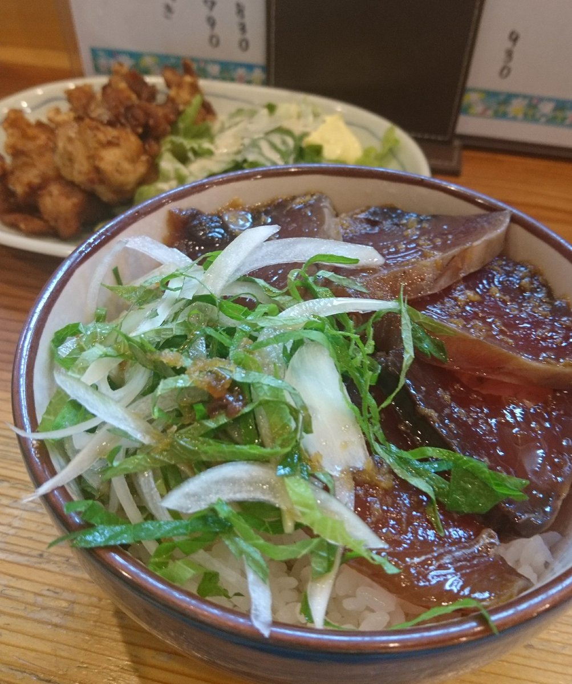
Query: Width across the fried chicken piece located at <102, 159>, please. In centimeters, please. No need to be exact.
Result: Looks like 4 cm.
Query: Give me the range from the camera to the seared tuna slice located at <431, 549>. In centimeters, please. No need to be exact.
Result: 22 cm or so.
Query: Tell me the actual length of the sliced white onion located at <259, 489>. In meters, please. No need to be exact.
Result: Roughly 0.05 m.
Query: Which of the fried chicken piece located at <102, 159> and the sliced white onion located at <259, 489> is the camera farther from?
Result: The fried chicken piece is more distant.
